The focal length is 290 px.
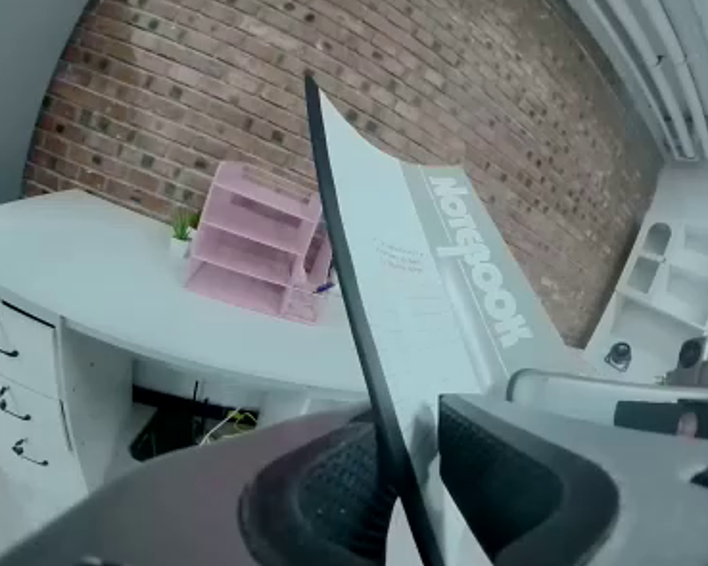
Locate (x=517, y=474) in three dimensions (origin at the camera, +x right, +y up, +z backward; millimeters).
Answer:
(42, -54, -64)

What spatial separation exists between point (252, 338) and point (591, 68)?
6.756ft

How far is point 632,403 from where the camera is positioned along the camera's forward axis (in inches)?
3.21

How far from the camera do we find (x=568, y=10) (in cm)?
86.5

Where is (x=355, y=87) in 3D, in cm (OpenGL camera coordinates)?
(-1.7, 67.0, -87.6)

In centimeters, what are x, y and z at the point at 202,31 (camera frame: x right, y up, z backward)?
(-51.7, 75.9, -69.4)

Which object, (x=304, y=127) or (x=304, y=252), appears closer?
(x=304, y=252)

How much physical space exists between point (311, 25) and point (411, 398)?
111.4 centimetres

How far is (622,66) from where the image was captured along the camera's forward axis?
1.023 metres

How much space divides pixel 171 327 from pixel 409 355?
53.3 cm

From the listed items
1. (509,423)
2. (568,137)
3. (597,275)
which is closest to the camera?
(509,423)

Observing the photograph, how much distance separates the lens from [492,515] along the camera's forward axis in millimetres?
74

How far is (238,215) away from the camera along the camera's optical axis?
0.706m

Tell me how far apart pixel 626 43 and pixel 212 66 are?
2.061m

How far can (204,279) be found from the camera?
2.218ft

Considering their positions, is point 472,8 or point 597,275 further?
point 597,275

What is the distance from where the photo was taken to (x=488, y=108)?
1.005m

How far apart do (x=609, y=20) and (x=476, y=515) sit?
202.8 cm

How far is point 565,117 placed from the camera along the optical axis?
1106 millimetres

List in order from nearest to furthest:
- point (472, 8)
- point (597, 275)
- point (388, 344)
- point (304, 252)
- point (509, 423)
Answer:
1. point (509, 423)
2. point (388, 344)
3. point (304, 252)
4. point (472, 8)
5. point (597, 275)

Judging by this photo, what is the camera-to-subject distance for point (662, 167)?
4.920ft

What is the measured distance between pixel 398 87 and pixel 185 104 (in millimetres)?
721

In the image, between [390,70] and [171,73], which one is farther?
[390,70]
